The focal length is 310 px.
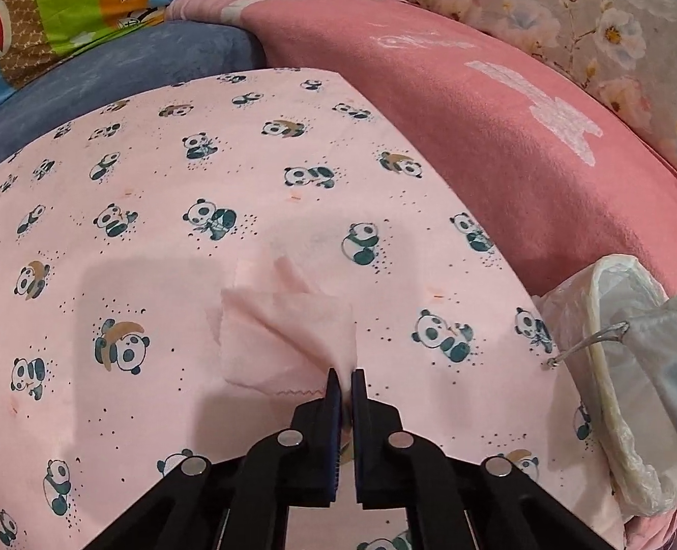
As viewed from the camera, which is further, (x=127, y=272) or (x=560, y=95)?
(x=560, y=95)

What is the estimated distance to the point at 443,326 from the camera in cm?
16.2

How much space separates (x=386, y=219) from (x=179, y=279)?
0.427 ft

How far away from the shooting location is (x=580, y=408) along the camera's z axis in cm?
14.4

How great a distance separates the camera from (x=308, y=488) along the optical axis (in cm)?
6.2

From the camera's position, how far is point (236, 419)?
0.12m

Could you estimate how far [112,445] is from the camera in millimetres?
101

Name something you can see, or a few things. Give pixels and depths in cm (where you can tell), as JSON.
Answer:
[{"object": "pale pink tissue", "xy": [287, 337], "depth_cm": 13.4}, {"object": "bin", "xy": [618, 372]}, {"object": "blue cushion", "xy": [104, 83]}, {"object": "panda-print cloth", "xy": [140, 250], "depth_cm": 15.8}]

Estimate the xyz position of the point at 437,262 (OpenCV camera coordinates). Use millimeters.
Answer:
(61, -9, 186)

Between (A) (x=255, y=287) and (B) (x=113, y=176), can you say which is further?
(B) (x=113, y=176)

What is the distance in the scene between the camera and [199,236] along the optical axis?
0.17m

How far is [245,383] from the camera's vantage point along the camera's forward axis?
13.0 centimetres

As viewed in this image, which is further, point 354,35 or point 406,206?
point 354,35

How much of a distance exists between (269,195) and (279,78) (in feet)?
0.67

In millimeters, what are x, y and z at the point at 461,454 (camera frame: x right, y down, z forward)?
(59, 86, 125)

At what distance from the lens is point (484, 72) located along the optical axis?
32.4cm

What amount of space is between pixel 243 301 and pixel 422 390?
0.314 feet

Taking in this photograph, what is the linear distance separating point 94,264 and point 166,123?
0.15 m
